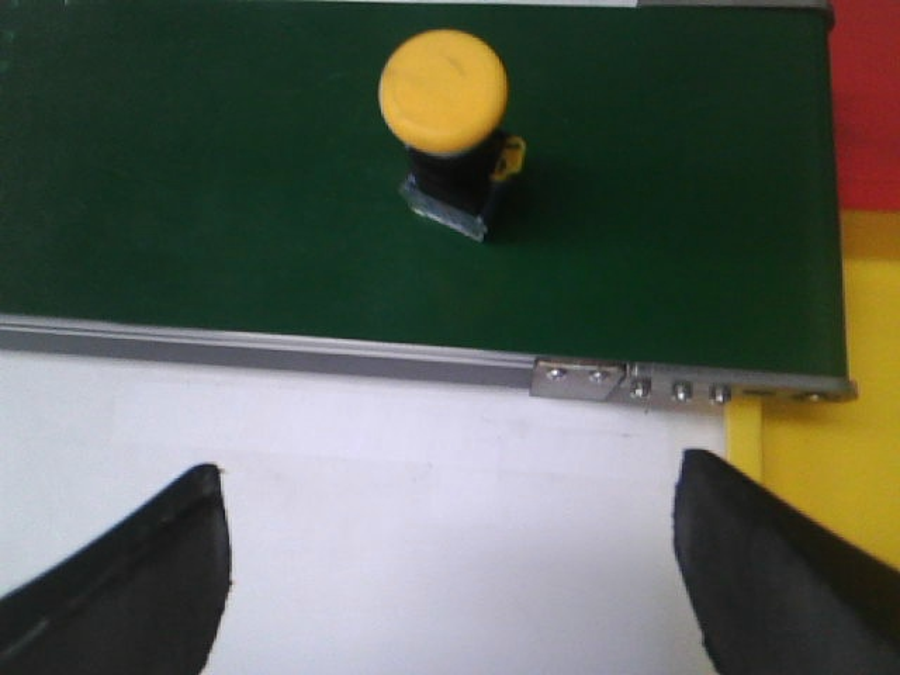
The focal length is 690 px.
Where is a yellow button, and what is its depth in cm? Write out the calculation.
Position in the image: (442, 90)
Opposite edges: (380, 92), (506, 92)
Size in pixels = 506 - 380 = 126 px
Actual size ≈ 3.6 cm
Depth = focal length · actual size / size in pixels = 690 · 3.6 / 126 = 19.7 cm
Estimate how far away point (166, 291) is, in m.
0.275
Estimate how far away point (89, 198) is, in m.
0.288
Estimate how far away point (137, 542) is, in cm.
8.8
